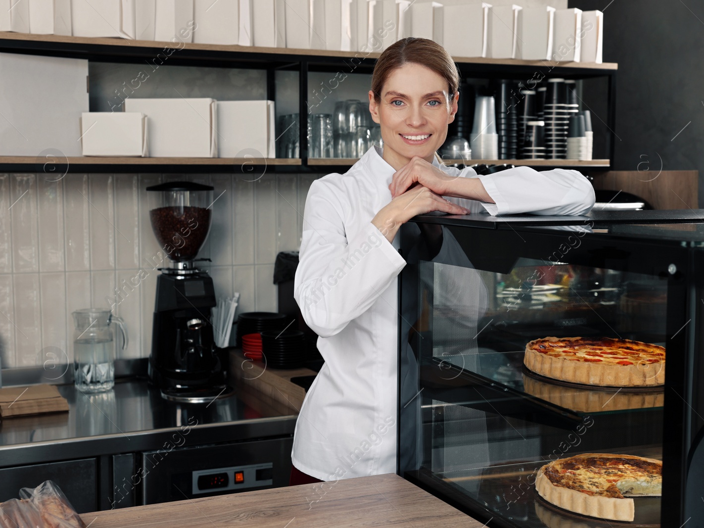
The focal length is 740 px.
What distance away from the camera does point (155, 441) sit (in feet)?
6.81

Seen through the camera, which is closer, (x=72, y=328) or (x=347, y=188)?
(x=347, y=188)

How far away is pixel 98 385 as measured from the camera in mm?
2498

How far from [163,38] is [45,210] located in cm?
73

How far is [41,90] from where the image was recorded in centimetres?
223

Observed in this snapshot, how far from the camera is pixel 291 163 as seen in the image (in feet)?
8.10

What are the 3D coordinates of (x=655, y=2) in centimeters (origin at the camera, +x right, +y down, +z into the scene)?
(124, -107, 305)

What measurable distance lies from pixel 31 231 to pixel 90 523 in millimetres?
1762

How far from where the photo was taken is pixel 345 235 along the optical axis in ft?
4.77

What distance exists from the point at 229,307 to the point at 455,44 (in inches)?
49.6

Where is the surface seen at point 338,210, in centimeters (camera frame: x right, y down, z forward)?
(-3, -11, 145)

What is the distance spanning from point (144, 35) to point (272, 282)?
3.39ft

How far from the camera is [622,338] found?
2.89 feet

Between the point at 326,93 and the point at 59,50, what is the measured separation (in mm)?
1019

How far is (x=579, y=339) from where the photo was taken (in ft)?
3.17

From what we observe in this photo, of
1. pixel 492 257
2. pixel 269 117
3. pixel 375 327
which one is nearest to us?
pixel 492 257

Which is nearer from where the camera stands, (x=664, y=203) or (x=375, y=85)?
(x=375, y=85)

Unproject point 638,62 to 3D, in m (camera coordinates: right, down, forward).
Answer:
(1.21, -0.85, 3.15)

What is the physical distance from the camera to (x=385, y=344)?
133 centimetres

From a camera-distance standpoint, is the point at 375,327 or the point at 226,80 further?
the point at 226,80

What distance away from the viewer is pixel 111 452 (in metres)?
2.03

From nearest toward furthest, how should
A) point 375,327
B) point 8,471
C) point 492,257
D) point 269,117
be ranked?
point 492,257 < point 375,327 < point 8,471 < point 269,117

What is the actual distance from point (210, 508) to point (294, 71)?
197 cm
